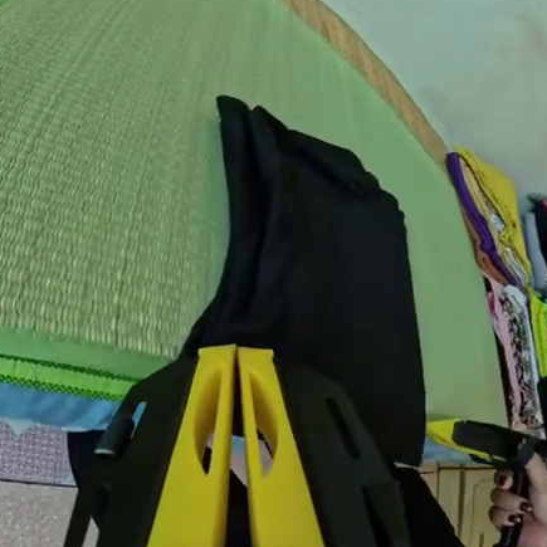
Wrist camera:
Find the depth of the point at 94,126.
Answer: About 27.7 centimetres.
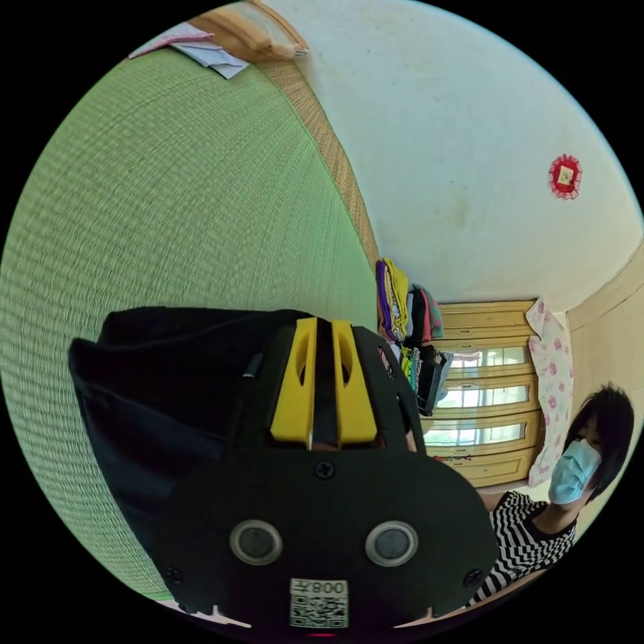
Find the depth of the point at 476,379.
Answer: About 162.5 centimetres.
